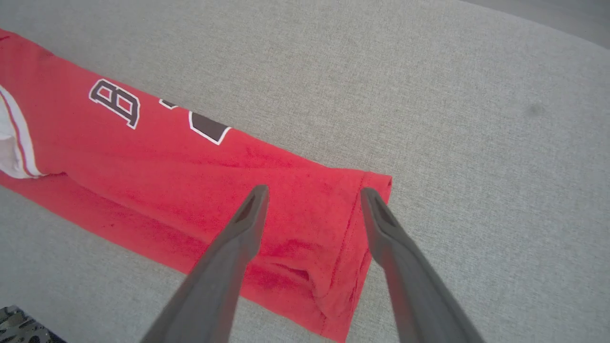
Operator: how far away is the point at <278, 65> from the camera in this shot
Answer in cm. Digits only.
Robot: 23.6
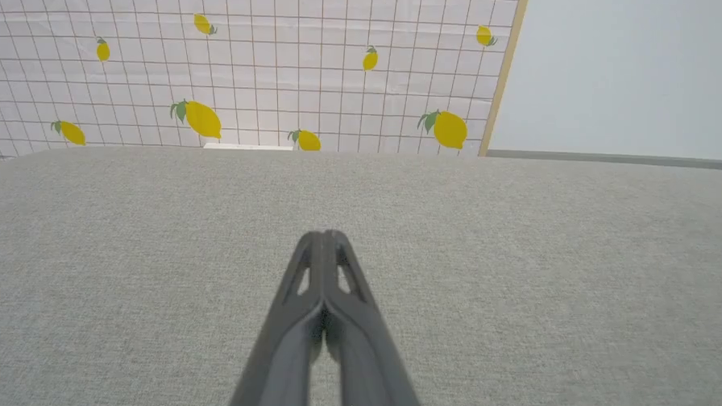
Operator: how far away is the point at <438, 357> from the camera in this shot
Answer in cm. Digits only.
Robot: 21.5
